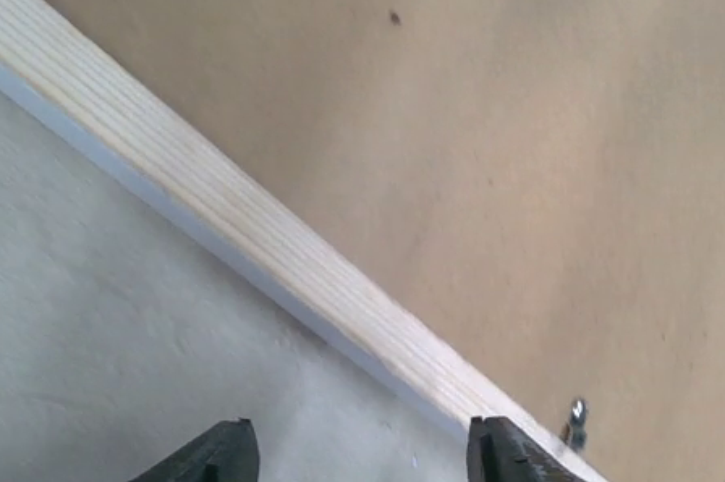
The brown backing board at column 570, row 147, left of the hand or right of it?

The lateral correction needed for the brown backing board is to the right.

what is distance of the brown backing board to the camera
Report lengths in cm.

The brown backing board lies at roughly 21.6 cm from the camera.

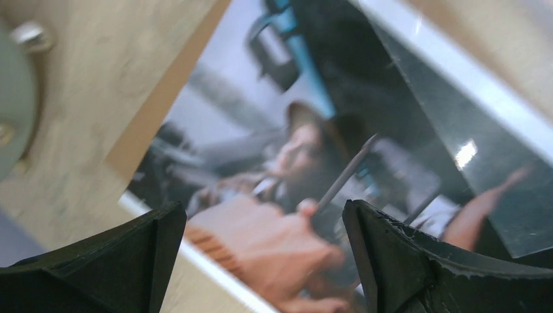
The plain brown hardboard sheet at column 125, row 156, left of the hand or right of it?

The lateral correction needed for the plain brown hardboard sheet is to the left.

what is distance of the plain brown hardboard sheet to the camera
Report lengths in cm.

The plain brown hardboard sheet lies at roughly 28.2 cm from the camera.

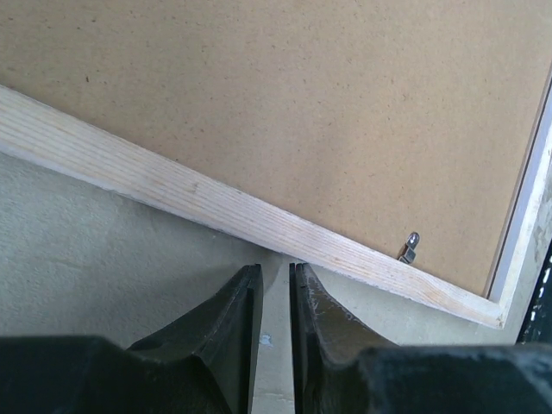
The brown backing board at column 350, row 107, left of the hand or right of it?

The lateral correction needed for the brown backing board at column 350, row 107 is to the right.

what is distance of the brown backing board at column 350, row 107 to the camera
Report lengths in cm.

The brown backing board at column 350, row 107 lies at roughly 17.0 cm from the camera.

